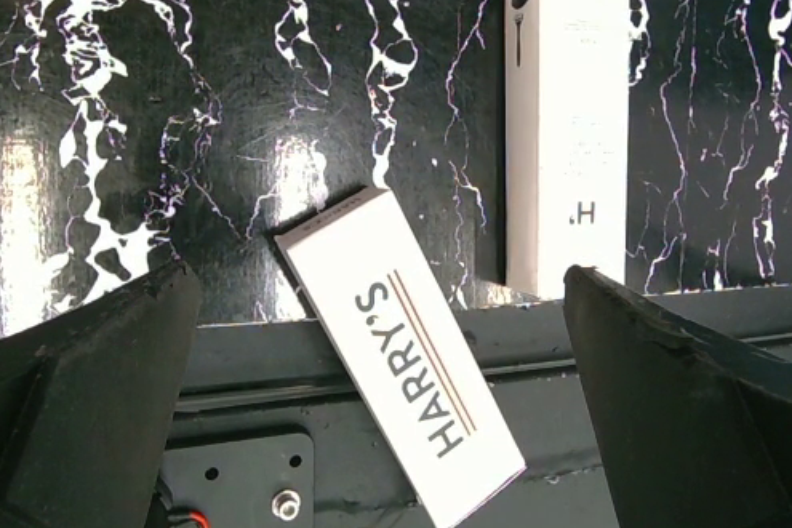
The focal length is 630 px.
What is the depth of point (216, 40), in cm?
29.2
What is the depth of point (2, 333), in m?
0.267
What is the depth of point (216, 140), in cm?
29.4
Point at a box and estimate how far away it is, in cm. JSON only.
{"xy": [356, 260], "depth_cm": 28.7}
